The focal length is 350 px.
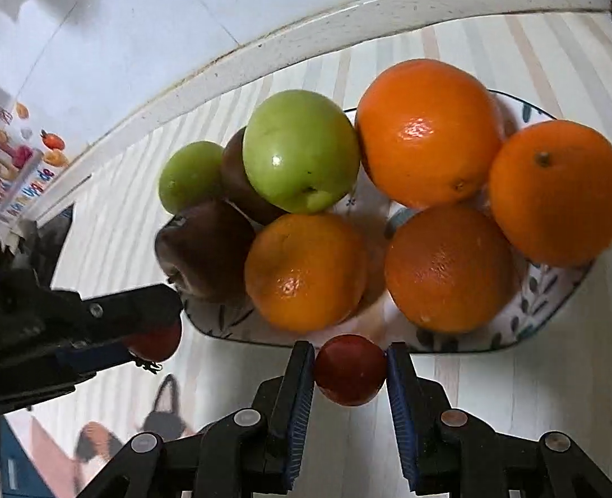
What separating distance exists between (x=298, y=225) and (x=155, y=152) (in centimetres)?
36.4

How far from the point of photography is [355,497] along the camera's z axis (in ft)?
0.487

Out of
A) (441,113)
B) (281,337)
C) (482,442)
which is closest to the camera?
(482,442)

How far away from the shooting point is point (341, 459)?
16.2 cm

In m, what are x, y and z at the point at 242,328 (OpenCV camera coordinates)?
(-0.039, 0.047, 0.203)

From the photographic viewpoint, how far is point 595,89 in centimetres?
16.1

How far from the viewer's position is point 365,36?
30.0 cm

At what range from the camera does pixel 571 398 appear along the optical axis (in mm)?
115

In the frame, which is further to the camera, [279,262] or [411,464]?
[279,262]

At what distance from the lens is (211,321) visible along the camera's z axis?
21.7 centimetres

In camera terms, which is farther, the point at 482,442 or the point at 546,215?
the point at 546,215

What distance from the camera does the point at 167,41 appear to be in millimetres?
335

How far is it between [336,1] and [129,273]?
351 mm

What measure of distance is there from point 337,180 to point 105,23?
0.385 metres

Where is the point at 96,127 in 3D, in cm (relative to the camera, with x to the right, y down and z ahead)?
(-36.1, -20.5, 48.5)

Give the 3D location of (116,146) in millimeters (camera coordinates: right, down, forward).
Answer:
(-326, -174, 511)

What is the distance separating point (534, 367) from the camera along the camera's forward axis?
13.1cm

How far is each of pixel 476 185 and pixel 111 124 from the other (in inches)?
21.72

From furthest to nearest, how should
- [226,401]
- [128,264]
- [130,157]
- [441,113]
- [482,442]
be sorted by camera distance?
[130,157], [128,264], [226,401], [441,113], [482,442]

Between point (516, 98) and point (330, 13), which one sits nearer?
point (516, 98)

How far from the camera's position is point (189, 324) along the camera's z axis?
0.261 meters

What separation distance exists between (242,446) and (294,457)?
0.012m

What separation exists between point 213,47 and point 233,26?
0.041 m
